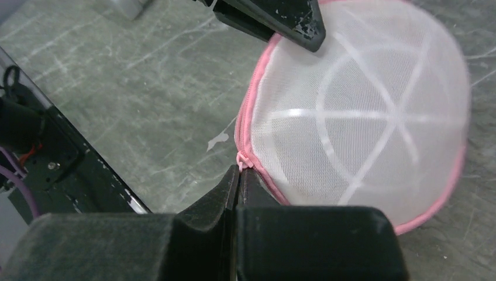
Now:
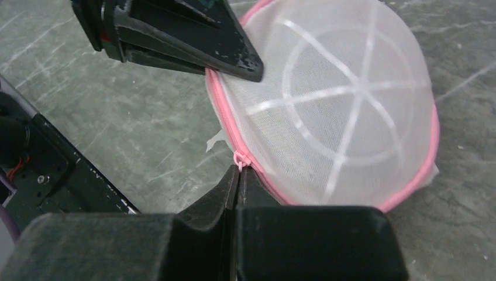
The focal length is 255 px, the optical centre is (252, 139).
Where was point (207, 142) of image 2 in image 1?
[209, 142]
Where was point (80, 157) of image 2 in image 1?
[89, 148]
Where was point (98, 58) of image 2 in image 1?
[113, 59]
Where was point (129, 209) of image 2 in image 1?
[132, 198]
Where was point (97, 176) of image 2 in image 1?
[104, 166]
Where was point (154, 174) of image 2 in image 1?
[158, 168]
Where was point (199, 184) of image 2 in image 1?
[199, 179]
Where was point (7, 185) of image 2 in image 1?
[18, 170]
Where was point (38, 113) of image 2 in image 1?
[52, 105]
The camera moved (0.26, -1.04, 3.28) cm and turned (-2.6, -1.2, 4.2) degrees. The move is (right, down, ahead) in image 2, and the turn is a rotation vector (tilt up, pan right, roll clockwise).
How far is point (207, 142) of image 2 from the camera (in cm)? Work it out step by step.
In image 1: (209, 142)
Lens distortion: small
Corrected for the turn = (209, 142) rotated by (2.6, 1.2, -4.2) degrees = (214, 133)
Shift in y = 133 - 142 = -9 px, too small to triangulate
Depth by eye ≈ 29.7 cm
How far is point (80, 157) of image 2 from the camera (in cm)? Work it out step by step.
In image 1: (89, 148)
Lens distortion: small
Corrected for the turn = (89, 148) rotated by (2.6, 1.2, -4.2) degrees = (97, 148)
Shift in x = 97 - 80 = 17 px
Pixels from centre = 97 - 252 = -155 px
Depth = (focal length × move right - pixels from centre × move ahead) / shift = (255 × 0.26 - (-155) × 3.28) / 17 = (66.3 - (-508.4)) / 17 = 574.7 / 17 = 33.8 cm
